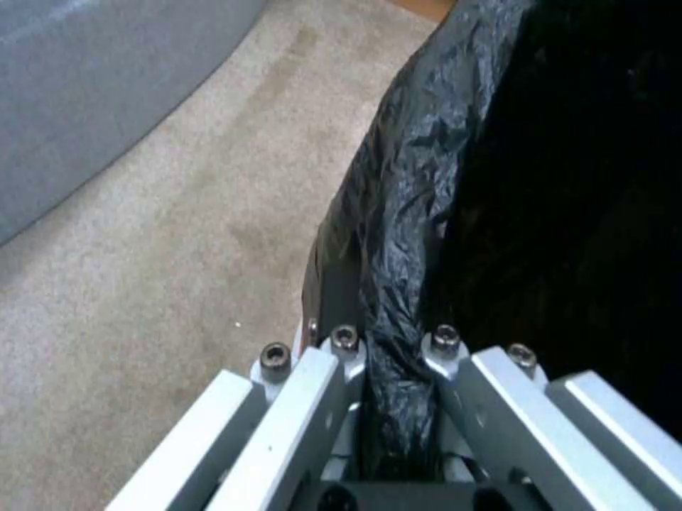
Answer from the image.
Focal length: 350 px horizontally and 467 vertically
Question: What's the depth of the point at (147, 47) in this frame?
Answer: 49.7cm

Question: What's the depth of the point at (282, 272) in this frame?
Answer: 48.3cm

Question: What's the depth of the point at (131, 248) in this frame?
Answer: 46.8cm

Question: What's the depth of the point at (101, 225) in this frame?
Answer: 47.7cm

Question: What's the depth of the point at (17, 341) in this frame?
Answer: 39.7cm

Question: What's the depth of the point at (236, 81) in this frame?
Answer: 64.4cm

